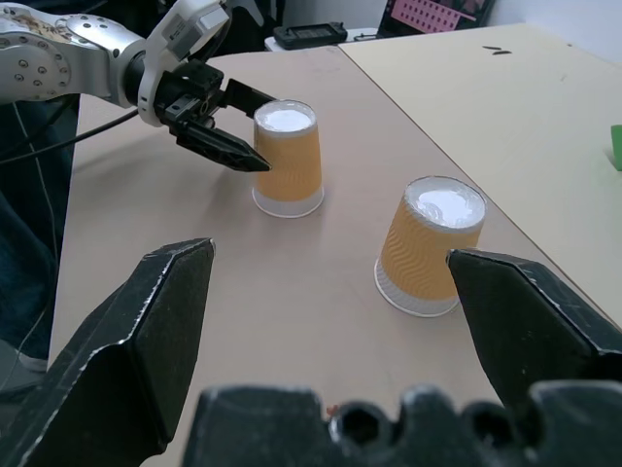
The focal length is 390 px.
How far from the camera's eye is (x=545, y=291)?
69 mm

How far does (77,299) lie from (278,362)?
0.159 metres

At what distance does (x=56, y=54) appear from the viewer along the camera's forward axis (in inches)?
11.57

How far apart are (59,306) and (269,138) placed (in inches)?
7.95

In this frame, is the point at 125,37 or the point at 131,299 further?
the point at 125,37

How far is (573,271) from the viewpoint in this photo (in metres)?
0.319

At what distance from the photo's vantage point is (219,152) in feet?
0.990

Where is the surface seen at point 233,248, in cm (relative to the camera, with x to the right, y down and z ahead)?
(-6.3, 1.4, 32.5)

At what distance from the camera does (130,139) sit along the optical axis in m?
0.423

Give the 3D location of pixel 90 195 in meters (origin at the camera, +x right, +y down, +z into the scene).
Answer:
(-0.206, -0.034, 0.361)

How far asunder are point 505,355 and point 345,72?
0.570 m

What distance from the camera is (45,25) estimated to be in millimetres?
293

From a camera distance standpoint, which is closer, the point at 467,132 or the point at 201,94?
the point at 201,94

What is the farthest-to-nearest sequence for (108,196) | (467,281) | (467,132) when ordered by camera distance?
(467,132) → (108,196) → (467,281)

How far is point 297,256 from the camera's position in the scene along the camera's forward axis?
32.3 centimetres

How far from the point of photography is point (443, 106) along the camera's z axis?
51.6 centimetres

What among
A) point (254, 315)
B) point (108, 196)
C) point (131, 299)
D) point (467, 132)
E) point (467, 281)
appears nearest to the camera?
point (131, 299)

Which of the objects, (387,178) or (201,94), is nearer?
(201,94)

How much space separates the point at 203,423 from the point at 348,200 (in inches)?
13.11

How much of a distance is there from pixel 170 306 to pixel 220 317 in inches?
8.59

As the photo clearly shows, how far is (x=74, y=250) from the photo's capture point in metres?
0.316

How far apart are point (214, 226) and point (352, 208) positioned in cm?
12.7

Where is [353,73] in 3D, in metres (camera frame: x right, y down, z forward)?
(0.066, -0.237, 0.581)
